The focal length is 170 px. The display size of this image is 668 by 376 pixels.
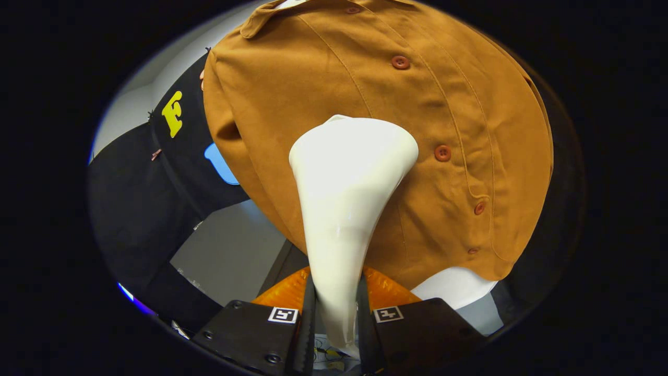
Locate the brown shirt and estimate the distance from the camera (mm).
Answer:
(292,94), 128 mm

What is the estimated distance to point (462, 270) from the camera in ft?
0.626

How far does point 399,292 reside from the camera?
86 millimetres

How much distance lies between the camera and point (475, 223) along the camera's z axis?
0.145 m

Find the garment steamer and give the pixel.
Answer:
(347,198)

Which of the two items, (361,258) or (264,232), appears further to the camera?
(264,232)

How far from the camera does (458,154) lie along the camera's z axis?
12.1 centimetres

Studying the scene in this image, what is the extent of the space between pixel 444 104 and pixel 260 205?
23.8 centimetres

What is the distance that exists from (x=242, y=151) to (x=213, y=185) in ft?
3.090

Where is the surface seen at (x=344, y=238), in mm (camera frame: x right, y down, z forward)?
(4, 34, 113)

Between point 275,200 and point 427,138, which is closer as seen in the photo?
point 427,138

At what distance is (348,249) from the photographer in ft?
0.366

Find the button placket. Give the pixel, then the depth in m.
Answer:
(442, 152), 0.126 m

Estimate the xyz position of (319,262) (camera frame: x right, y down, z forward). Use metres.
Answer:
(-0.013, 0.055, 0.112)

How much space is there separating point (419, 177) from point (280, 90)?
6.39 inches

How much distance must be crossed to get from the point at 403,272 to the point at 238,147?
0.284 meters

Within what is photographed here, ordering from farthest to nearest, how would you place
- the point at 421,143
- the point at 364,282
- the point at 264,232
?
the point at 264,232
the point at 421,143
the point at 364,282

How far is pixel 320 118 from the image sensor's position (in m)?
0.137

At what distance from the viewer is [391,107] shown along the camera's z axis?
11.9 cm

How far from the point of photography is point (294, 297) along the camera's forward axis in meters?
0.086
